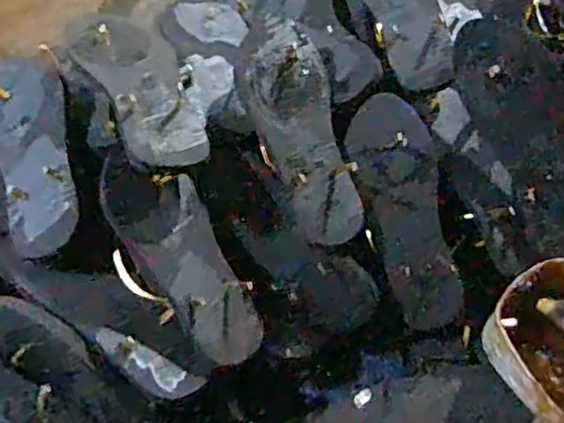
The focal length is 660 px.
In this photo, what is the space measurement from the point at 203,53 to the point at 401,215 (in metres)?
0.267

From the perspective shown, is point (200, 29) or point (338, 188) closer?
point (338, 188)

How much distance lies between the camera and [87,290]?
62.0 centimetres

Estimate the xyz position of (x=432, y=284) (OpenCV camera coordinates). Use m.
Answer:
(0.156, 0.076, 0.664)

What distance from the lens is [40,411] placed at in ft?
2.094

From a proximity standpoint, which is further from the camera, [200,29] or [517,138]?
[200,29]

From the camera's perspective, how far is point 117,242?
63.9cm

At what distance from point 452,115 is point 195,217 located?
276 millimetres

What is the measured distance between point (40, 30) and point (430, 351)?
1.838 feet

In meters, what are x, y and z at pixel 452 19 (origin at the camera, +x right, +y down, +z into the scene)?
(0.190, -0.214, 0.713)

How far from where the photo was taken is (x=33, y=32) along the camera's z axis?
0.780m

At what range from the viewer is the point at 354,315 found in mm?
665

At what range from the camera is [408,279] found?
66.6cm

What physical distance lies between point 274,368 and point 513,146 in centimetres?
32.9

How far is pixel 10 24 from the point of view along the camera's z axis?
0.790 metres

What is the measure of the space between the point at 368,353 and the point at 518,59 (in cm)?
33.2

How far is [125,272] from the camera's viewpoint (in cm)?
63.3

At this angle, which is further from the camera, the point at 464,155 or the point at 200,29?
the point at 200,29

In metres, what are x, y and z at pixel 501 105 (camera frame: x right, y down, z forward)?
(0.222, -0.107, 0.641)

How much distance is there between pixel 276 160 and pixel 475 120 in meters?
0.206

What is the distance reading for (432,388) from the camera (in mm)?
646
